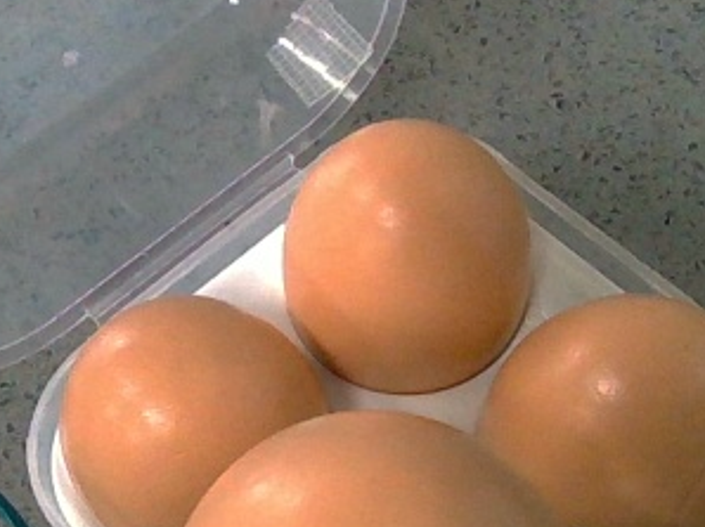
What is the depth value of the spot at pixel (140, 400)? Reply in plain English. The spot at pixel (140, 400) has a depth from the camera of 12.9cm.
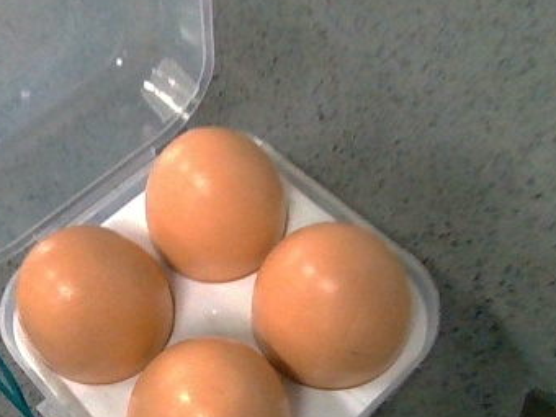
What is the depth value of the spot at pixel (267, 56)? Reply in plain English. The spot at pixel (267, 56) has a depth from the camera of 29.2cm.
